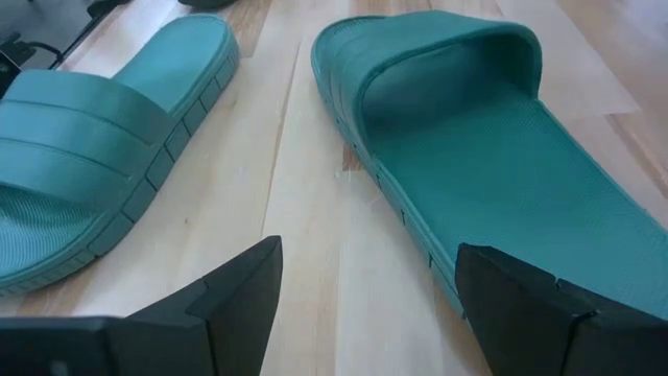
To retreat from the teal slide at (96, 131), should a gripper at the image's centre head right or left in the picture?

right

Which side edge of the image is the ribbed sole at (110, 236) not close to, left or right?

right

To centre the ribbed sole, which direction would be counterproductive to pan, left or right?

right

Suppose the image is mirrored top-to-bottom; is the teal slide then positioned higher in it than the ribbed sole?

no

